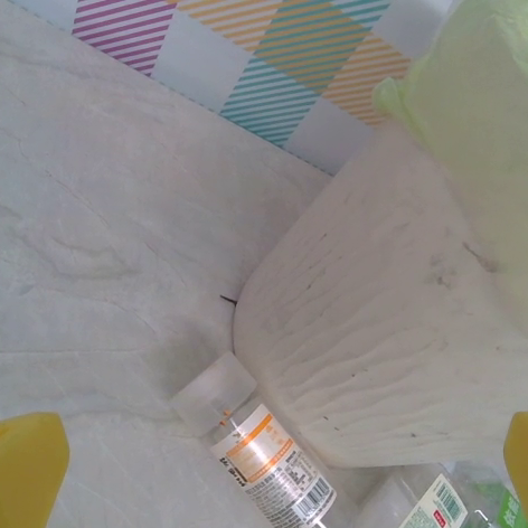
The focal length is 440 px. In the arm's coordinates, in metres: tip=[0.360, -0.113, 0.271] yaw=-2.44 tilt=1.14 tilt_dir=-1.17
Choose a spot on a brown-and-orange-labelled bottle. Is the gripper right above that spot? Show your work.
Brown-and-orange-labelled bottle: pixel (286, 483)
Spot straight below the gripper: (68, 524)
Offset right in the image ≈ 0.122 m
Offset up in the image ≈ 0.024 m
Image right, in the arm's axes = (cos(yaw), sin(yaw)) = (cos(-2.44), sin(-2.44)) = (-0.764, -0.645)
Image up, in the arm's axes = (-sin(yaw), cos(yaw)) = (0.645, -0.764)
Move = offset right * image right + offset up * image up = 0.122 * (-0.764, -0.645) + 0.024 * (0.645, -0.764) = (-0.078, -0.097) m
Goal = tip + move = (0.360, -0.113) + (-0.078, -0.097) = (0.282, -0.210) m
Length of the move = sqrt((-0.078)^2 + (-0.097)^2) = 0.124 m
Lined up (within 0.02 m)? 0.124 >= 0.02, so no
